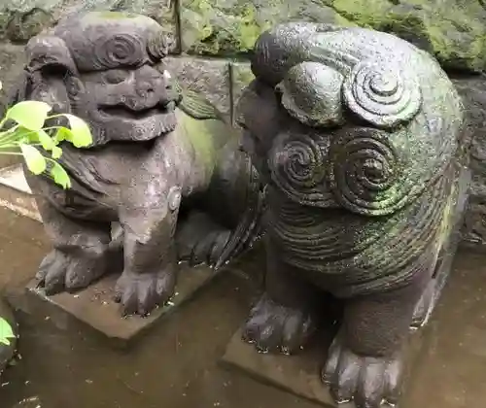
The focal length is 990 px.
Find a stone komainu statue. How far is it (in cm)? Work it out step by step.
Location: (133, 161)
Opposite edges: (86, 16), (171, 292)
Apparent size = sqrt((171 - 86)^2 + (292 - 16)^2) = 289 px
True size ≈ 64.9 cm
Depth = focal length * true size / apparent size = 990 * 64.9 / 289 = 222.3 cm
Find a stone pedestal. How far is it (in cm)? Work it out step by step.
Location: (104, 308)
Opposite edges: (17, 308), (215, 275)
Apparent size = sqrt((215 - 17)^2 + (308 - 275)^2) = 201 px
True size ≈ 46.8 cm
Depth = focal length * true size / apparent size = 990 * 46.8 / 201 = 230.5 cm
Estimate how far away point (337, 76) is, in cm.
183.8
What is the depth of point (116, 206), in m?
2.228
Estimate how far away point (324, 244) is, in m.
1.921
